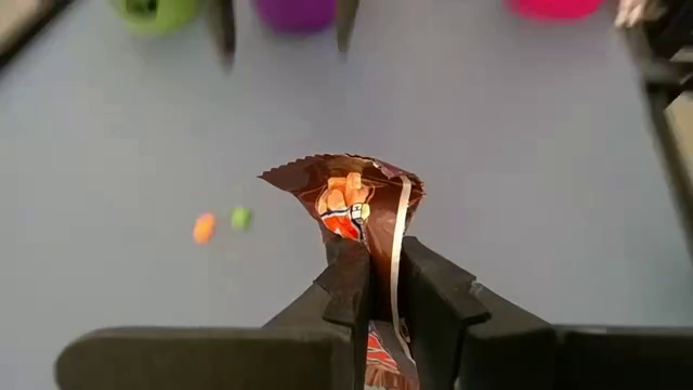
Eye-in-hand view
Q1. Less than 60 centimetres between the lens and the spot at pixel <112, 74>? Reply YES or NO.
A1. YES

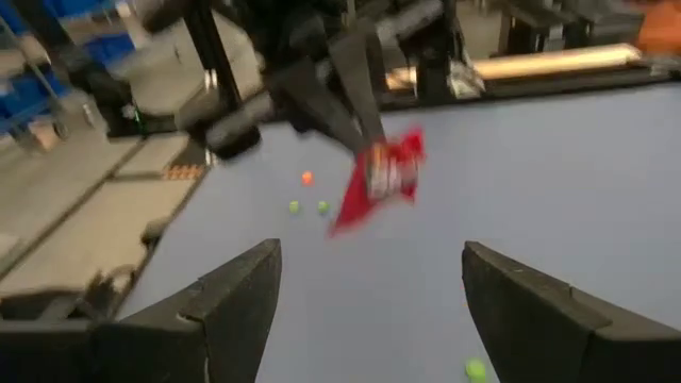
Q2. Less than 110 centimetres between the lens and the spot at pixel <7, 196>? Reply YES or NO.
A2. NO

